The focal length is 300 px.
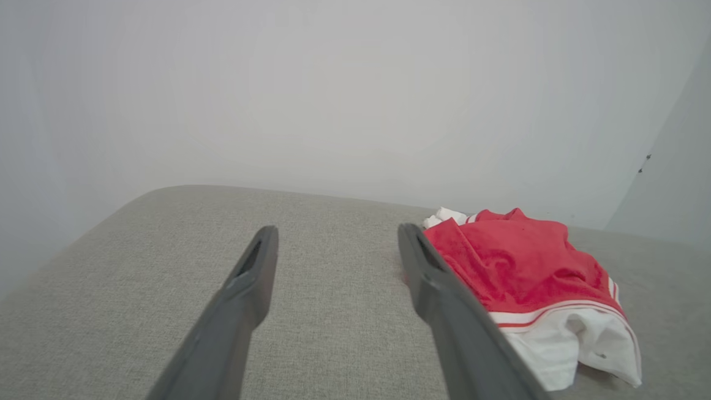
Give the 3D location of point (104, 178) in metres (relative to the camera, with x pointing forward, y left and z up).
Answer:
(0.623, 0.554, 0.047)

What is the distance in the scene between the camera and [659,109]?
65.1 centimetres

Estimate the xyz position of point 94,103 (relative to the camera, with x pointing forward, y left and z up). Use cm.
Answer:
(54.6, 51.4, 19.0)

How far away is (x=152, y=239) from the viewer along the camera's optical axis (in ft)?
1.174

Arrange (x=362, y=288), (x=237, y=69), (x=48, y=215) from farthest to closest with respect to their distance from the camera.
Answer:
(x=48, y=215) → (x=237, y=69) → (x=362, y=288)

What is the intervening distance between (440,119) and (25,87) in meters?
0.824

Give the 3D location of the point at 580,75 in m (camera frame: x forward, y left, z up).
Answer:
(0.604, -0.455, 0.252)

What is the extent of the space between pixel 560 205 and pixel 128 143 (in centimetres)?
98.1

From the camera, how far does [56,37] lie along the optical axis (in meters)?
0.483

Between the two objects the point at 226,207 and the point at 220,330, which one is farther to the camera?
the point at 226,207

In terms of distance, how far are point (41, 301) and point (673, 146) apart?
3.770 ft

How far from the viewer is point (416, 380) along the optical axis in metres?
0.243

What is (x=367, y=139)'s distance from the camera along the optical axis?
0.623 meters

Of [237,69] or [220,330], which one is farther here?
[237,69]

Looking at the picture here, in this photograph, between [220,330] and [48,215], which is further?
[48,215]

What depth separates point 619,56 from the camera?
59.4 cm

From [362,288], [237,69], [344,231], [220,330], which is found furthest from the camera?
[237,69]

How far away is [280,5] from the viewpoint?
0.500m

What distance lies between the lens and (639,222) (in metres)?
0.787

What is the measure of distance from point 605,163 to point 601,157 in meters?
0.023

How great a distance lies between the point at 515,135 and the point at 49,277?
0.782m

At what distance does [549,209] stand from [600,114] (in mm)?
234

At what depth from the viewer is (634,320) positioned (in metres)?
0.325
